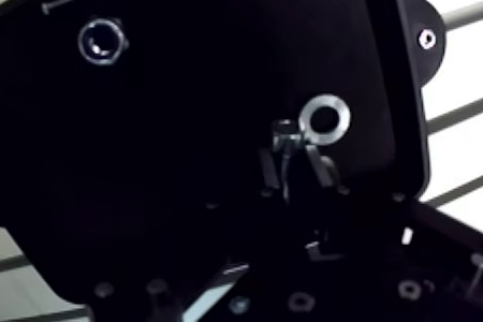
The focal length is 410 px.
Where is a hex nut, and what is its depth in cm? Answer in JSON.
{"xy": [102, 41], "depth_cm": 15.1}
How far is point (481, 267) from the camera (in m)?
0.09
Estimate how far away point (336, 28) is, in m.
0.16
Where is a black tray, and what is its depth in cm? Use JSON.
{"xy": [190, 58], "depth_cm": 15.8}
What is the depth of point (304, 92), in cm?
16.7
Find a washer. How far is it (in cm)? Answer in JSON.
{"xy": [324, 119], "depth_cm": 17.2}
